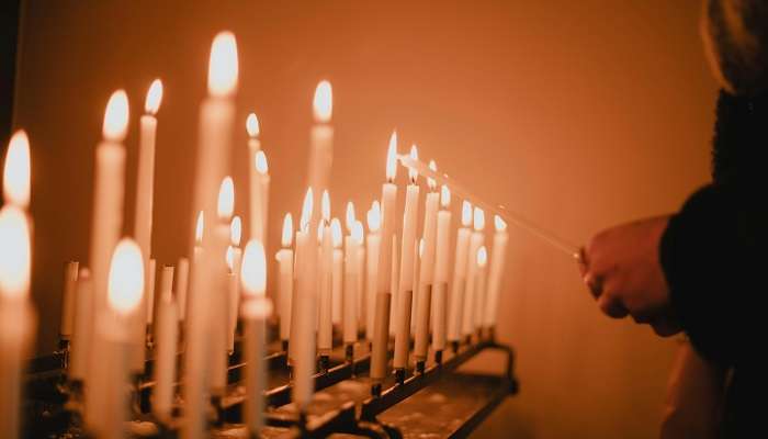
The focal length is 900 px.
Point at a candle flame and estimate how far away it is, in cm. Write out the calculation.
Location: (125, 277)
Edge pixels: (123, 314), (128, 238)
Span in pixels = √((128 - 123)² + (314 - 238)²) = 76 px
Physical span ≈ 4.0 cm
Depth = focal length × physical span / span in pixels = 900 × 4.0 / 76 = 47.4 cm
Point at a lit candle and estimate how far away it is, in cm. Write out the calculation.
Location: (384, 269)
Edge pixels: (377, 385), (393, 133)
Span in pixels = √((393 - 377)² + (385 - 133)²) = 253 px
Physical span ≈ 19.5 cm
Depth = focal length × physical span / span in pixels = 900 × 19.5 / 253 = 69.4 cm
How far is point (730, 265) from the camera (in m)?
0.595
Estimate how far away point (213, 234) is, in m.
0.493
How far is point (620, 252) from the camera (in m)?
0.661
